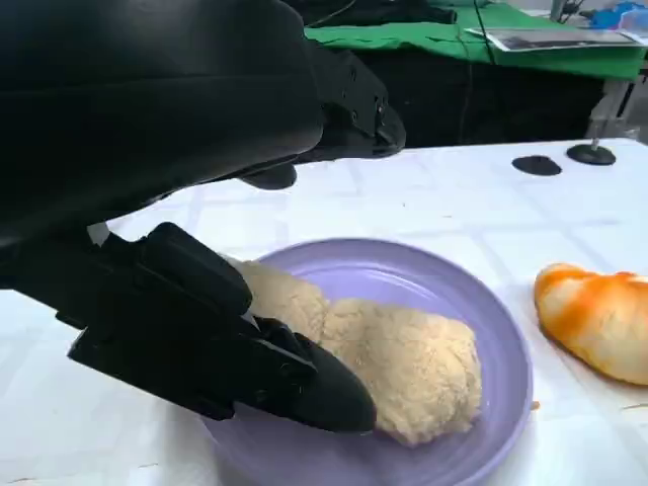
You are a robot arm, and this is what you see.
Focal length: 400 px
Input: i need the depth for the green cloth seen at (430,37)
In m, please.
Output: Approx. 0.751 m
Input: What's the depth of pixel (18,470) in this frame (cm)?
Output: Approx. 19.9 cm
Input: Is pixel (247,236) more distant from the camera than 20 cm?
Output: Yep
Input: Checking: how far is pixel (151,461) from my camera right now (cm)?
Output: Approx. 20.1 cm
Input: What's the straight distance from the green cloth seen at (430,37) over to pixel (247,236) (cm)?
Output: Approx. 60.1 cm
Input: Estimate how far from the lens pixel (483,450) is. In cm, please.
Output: Approx. 19.1 cm
